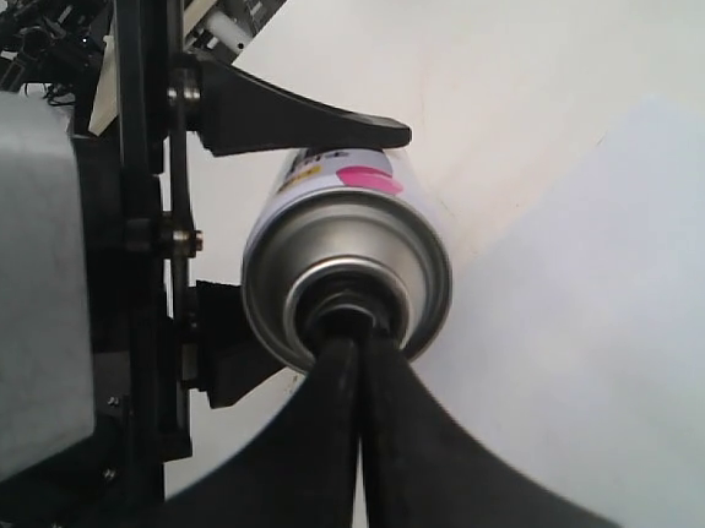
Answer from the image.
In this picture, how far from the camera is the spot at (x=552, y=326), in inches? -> 11.4 in
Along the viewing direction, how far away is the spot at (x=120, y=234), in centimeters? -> 18.3 cm
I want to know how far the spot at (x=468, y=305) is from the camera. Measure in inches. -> 13.0 in
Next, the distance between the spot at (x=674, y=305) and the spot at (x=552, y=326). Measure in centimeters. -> 5.4 cm
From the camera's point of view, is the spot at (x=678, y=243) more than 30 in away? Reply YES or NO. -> NO
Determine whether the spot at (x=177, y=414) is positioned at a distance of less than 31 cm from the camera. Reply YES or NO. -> YES
